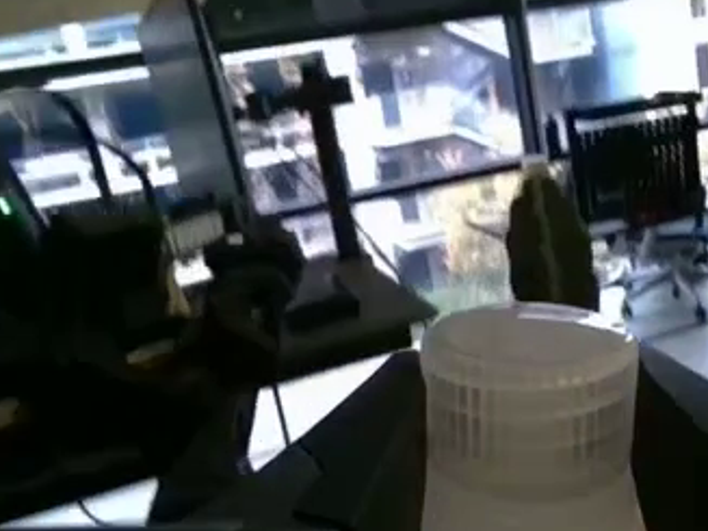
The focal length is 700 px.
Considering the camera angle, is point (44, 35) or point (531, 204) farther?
point (44, 35)

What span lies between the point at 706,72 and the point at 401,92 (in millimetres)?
1838

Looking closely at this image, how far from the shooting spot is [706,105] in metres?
3.89

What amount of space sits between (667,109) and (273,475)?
269.9 centimetres

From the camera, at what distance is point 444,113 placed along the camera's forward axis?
148.34 inches

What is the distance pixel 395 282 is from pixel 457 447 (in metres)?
1.08

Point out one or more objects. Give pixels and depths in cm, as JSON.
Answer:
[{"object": "white bottle", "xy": [529, 443], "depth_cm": 8.9}]

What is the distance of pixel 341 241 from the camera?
4.509 feet

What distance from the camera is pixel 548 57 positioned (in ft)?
12.38

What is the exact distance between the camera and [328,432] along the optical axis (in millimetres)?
77

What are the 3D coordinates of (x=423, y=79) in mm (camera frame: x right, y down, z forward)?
(377, -999, 3734)

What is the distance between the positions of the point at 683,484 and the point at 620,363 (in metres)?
0.02

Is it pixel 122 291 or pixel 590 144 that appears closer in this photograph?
pixel 122 291

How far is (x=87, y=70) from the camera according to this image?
349.2cm

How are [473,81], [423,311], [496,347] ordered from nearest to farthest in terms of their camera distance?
[496,347], [423,311], [473,81]

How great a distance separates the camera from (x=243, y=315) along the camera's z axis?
0.43 m

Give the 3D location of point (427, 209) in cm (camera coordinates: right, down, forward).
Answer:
(40.6, -30.5, 377.6)

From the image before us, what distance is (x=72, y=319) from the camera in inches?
15.96
